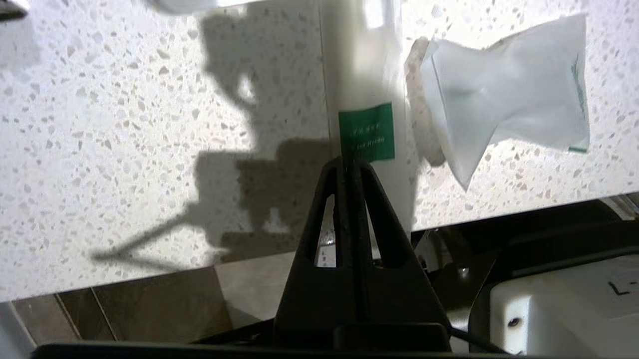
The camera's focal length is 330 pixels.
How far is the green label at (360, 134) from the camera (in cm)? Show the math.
True span ≈ 2.8 cm
Endpoints: (339, 136), (394, 131)
Span in pixels = √((394 − 339)² + (136 − 131)²) = 55 px
Distance from the camera = focal length × true span / span in pixels = 330 × 2.8 / 55 = 16.8 cm
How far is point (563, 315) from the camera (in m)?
0.21
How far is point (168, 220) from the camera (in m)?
0.17
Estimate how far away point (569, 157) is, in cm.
17.9
